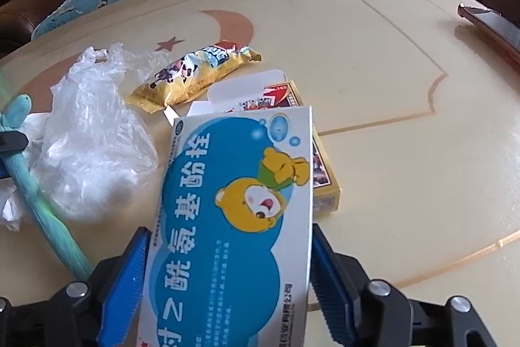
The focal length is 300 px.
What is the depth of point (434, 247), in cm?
11.3
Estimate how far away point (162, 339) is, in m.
0.084
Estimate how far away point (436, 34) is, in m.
0.233
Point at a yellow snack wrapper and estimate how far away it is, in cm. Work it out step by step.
Location: (182, 81)
Endpoints: (181, 57), (201, 92)
Size in the image = sqrt((201 - 181)**2 + (92 - 57)**2) = 40 px
Physical size ~ 3.0 cm
Depth = focal length * physical size / size in the image = 300 * 3.0 / 40 = 22.5 cm
